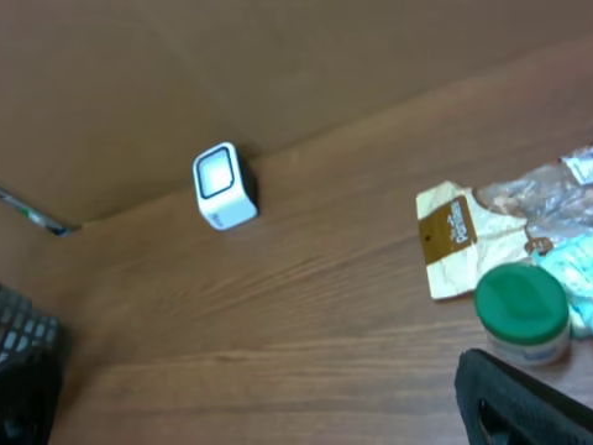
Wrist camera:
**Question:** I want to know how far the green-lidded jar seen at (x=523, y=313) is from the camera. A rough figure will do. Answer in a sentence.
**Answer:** The depth at the green-lidded jar seen at (x=523, y=313) is 0.33 m.

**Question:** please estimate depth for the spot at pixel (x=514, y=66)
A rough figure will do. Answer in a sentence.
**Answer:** The distance between the camera and the spot at pixel (x=514, y=66) comes out to 0.58 m.

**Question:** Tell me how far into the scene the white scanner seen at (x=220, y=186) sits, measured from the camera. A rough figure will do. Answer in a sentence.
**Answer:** The photo places the white scanner seen at (x=220, y=186) at a depth of 0.66 m.

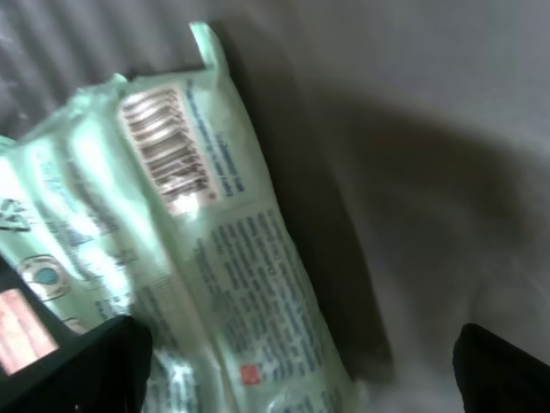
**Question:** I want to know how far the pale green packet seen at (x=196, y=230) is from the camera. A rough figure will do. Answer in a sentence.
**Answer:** The depth at the pale green packet seen at (x=196, y=230) is 0.09 m.

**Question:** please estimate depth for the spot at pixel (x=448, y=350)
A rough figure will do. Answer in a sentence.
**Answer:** The distance between the camera and the spot at pixel (x=448, y=350) comes out to 0.10 m.

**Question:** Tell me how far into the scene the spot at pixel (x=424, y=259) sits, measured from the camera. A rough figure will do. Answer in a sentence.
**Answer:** The photo places the spot at pixel (x=424, y=259) at a depth of 0.10 m.

